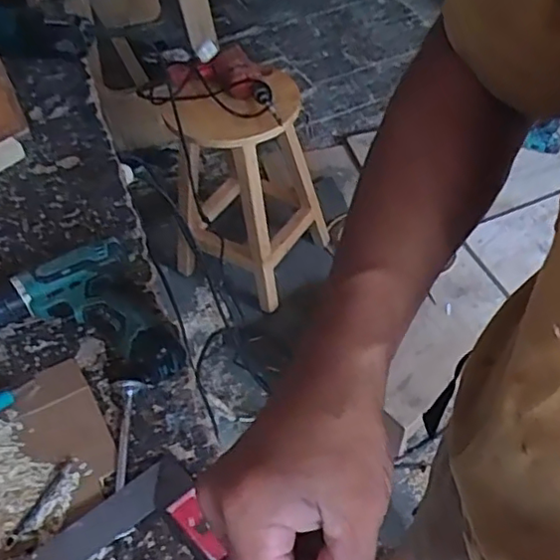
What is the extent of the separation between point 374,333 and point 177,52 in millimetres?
2590

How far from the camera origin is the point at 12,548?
0.549 metres

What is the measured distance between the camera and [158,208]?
6.330 ft

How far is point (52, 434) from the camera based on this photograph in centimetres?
62.2

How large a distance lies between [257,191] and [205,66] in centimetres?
28.7

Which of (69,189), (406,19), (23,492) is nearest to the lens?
(23,492)

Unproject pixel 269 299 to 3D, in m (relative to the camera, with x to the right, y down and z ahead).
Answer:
(-0.025, 0.054, 1.606)

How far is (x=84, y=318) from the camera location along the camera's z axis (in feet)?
2.241

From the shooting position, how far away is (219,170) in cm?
211.6

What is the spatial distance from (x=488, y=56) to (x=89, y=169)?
26.93 inches

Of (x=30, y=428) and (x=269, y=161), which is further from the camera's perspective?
(x=269, y=161)

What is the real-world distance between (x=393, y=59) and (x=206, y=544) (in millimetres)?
2191

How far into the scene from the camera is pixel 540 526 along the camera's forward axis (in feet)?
0.841

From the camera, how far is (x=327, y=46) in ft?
8.435

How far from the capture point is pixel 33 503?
0.567 meters

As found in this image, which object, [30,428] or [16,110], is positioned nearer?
[30,428]

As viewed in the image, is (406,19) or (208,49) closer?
(208,49)

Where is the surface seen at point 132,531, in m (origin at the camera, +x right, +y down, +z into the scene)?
(-0.133, 0.229, 0.556)

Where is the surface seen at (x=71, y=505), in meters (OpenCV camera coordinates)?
(-0.191, 0.209, 0.570)

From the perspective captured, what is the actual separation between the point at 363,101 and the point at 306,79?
283 millimetres

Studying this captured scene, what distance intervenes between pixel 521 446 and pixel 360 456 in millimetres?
78

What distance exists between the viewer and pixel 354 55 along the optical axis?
2.396 m

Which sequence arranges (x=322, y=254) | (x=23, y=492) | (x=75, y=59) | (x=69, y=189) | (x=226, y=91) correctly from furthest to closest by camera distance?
1. (x=322, y=254)
2. (x=226, y=91)
3. (x=75, y=59)
4. (x=69, y=189)
5. (x=23, y=492)
